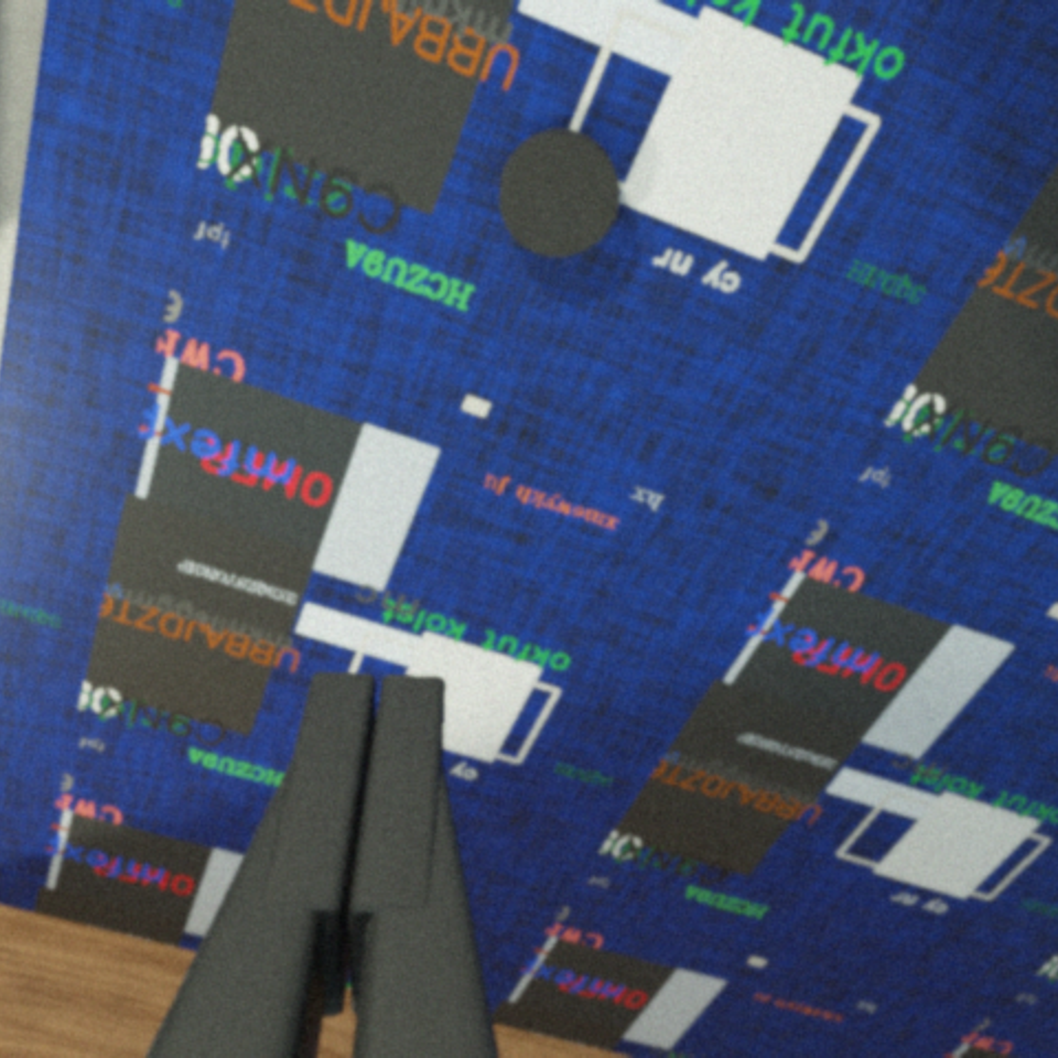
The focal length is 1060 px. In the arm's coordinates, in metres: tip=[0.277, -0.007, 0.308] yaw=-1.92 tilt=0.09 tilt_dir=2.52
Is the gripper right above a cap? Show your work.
Cap: at (558, 192)
Where the gripper would land: (470, 144)
Offset right in the image ≈ 0.034 m
Offset up in the image ≈ -0.013 m
Image right, in the arm's axes = (cos(yaw), sin(yaw)) = (cos(-1.92), sin(-1.92)) = (-0.342, -0.940)
Image up, in the arm's axes = (-sin(yaw), cos(yaw)) = (0.940, -0.342)
Move = offset right × image right + offset up × image up = 0.034 × (-0.342, -0.940) + (-0.013) × (0.940, -0.342) = (-0.024, -0.028) m
New position = tip + move = (0.277, -0.007) + (-0.024, -0.028) = (0.253, -0.035) m
Length of the move = √((-0.024)² + (-0.028)²) = 0.037 m
Lined up (within 0.02 m)? 0.037 ≥ 0.02, so no
